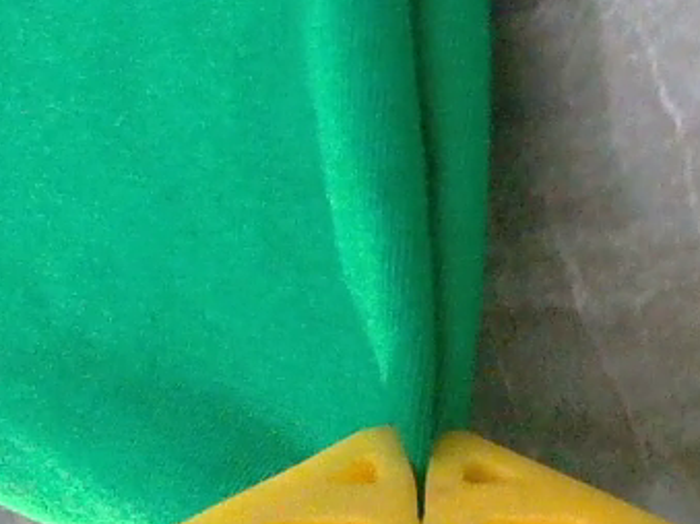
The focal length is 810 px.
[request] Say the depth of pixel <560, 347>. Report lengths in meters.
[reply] 0.101 meters
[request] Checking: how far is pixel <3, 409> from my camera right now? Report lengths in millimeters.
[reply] 166 millimeters
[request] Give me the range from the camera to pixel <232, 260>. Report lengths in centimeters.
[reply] 12.8 centimeters
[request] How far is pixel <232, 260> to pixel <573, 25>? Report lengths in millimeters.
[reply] 65 millimeters
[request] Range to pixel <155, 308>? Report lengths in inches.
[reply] 5.6 inches
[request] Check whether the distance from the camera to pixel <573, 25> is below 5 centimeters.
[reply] no
